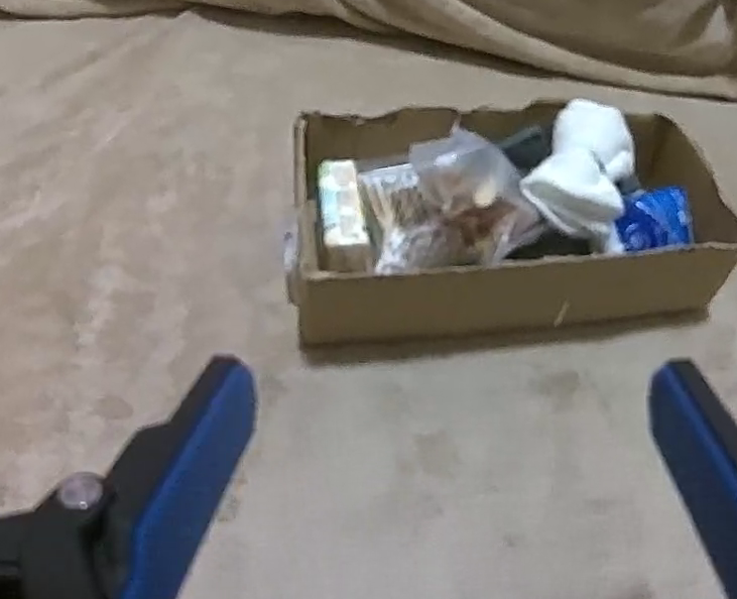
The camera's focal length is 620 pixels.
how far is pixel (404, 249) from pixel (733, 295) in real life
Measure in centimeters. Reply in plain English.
23.0 cm
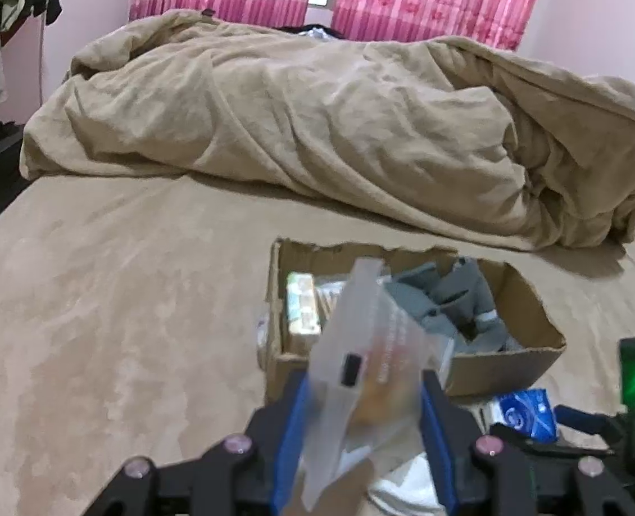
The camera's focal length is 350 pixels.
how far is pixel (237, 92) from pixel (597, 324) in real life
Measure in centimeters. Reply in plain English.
63.1 cm
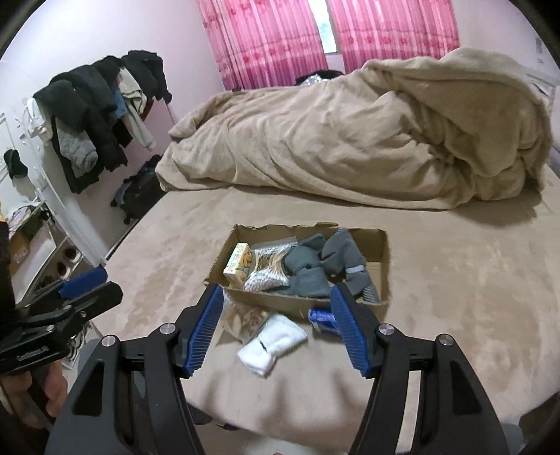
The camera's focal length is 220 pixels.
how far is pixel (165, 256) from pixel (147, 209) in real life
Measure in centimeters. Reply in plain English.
110.0 cm
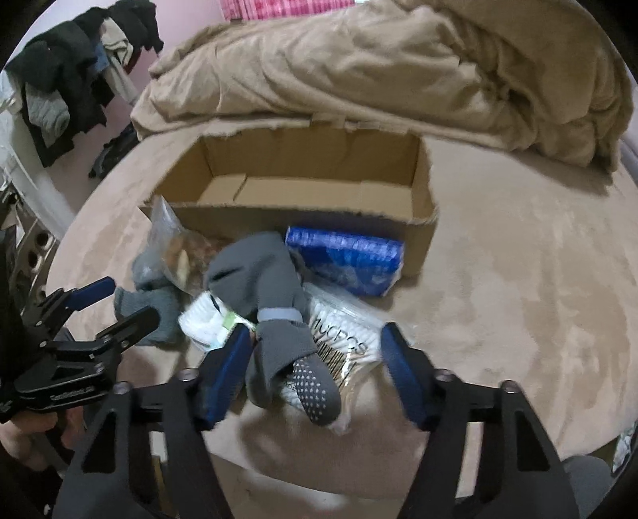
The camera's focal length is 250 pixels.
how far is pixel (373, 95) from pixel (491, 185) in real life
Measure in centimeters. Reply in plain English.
21.5 cm
